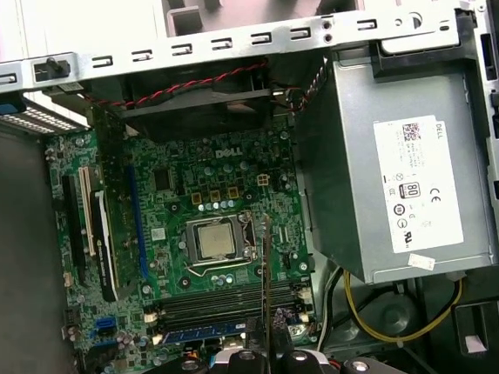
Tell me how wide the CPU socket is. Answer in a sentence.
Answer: The CPU socket is approximately 6.9 centimeters in width.
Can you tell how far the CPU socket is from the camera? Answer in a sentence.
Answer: The z-distance from the camera to the CPU socket is 33.8 centimeters.
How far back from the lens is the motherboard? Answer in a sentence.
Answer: Relative to the camera, the motherboard sits at a depth of 34.4 centimeters.
